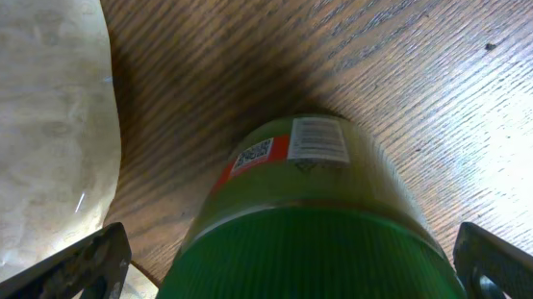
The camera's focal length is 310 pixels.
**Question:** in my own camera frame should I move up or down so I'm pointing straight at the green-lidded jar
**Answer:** up

